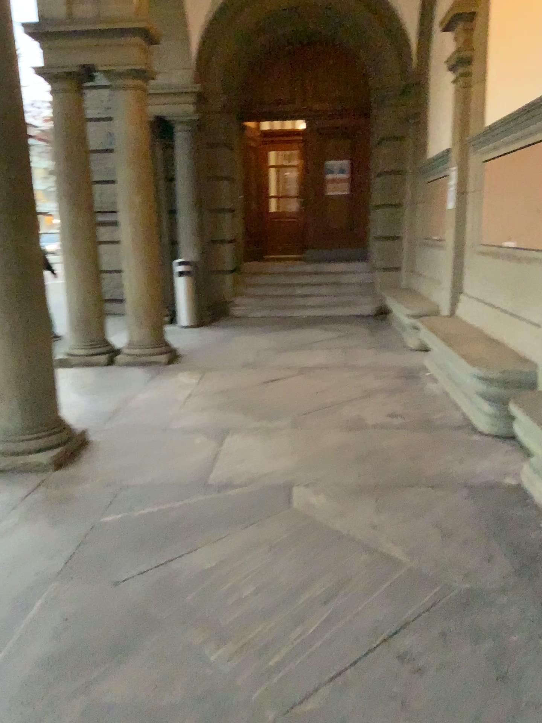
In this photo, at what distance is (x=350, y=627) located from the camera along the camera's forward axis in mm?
2213

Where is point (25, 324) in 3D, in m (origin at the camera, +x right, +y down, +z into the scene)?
(-1.53, -0.18, 3.77)

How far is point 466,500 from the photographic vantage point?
3.19 meters

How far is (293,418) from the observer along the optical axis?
180 inches

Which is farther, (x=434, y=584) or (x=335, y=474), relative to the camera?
(x=335, y=474)

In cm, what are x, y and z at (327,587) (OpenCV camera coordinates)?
(24, 96, 246)

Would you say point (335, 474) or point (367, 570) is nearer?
point (367, 570)

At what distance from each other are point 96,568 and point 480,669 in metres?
1.60

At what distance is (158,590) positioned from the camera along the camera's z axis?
8.07 feet

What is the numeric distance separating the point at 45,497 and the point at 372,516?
5.91 ft

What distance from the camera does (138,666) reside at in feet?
6.67

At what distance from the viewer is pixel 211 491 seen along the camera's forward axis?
3.37 metres

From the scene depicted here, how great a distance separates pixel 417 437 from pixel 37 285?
107 inches

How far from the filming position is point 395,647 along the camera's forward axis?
2100 millimetres

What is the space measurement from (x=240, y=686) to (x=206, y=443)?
2.23 m

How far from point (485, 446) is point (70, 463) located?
2685 millimetres

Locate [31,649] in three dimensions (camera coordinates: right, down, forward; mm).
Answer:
(-845, 1047, 2125)

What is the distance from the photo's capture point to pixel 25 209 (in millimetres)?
3682

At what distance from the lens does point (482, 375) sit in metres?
4.18

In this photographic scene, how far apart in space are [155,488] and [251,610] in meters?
1.27
